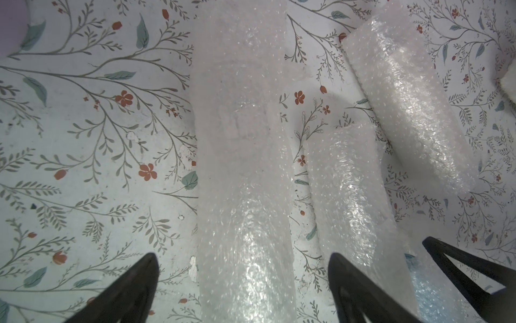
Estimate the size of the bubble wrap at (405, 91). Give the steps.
Physical size ≈ 24.5 cm
Opposite edges: (370, 18), (456, 194)
Apparent size = √((456 − 370)² + (194 − 18)²) = 196 px
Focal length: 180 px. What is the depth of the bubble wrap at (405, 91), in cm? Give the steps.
Depth = focal length × physical size / apparent size = 180 × 24.5 / 196 = 22.5 cm
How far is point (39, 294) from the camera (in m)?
0.184
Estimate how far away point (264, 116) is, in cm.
15.3
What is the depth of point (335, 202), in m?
0.204
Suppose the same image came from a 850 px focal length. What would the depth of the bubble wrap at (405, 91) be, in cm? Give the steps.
Depth = focal length × physical size / apparent size = 850 × 24.5 / 196 = 106.2 cm
